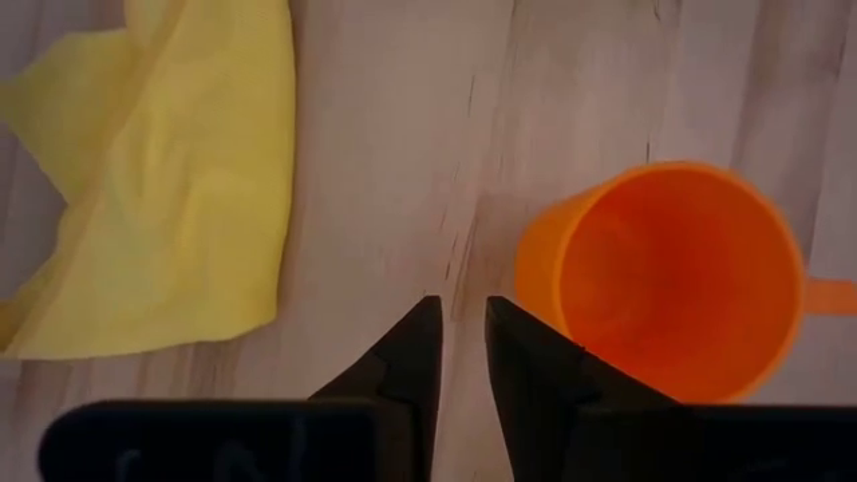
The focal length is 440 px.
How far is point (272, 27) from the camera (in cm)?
21.8
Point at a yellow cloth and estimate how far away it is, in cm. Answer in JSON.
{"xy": [147, 111], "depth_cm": 19.7}
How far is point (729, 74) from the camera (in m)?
0.238
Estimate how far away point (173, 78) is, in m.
0.200
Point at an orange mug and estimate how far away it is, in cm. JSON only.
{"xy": [659, 265], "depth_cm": 22.3}
